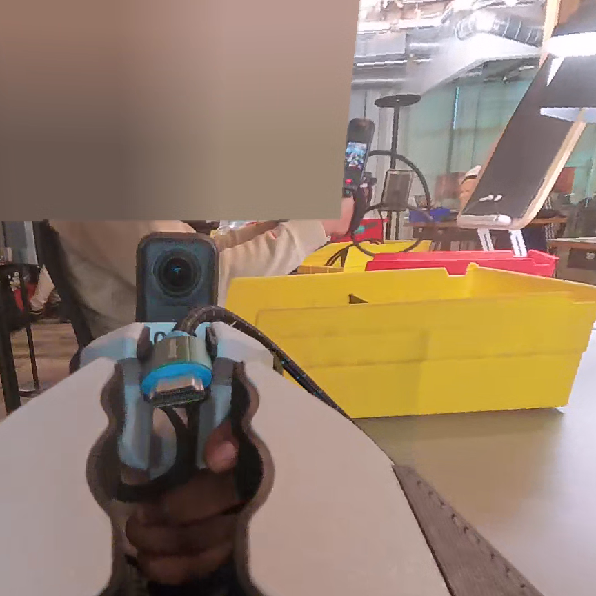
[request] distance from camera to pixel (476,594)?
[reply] 0.073 m from the camera.
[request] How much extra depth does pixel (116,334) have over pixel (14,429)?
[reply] I'd say 0.076 m.
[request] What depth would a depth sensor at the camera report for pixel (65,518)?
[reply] That's 0.072 m.
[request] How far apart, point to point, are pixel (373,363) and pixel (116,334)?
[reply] 0.339 m
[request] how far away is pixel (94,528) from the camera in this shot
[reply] Looks like 0.071 m.
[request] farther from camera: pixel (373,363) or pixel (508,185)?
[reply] It would be pixel (508,185).
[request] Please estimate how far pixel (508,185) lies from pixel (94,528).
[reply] ~1.365 m
